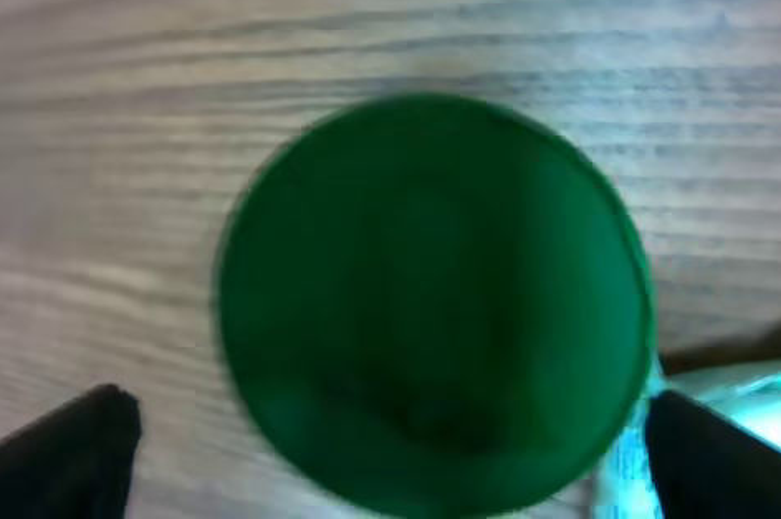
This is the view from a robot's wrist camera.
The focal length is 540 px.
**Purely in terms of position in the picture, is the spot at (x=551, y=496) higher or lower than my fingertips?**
lower

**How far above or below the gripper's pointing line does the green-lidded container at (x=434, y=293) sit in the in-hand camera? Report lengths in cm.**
up 2.9

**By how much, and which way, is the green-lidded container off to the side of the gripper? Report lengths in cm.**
right 0.5

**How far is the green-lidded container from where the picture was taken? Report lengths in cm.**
7.8

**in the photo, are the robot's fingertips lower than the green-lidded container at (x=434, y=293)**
yes

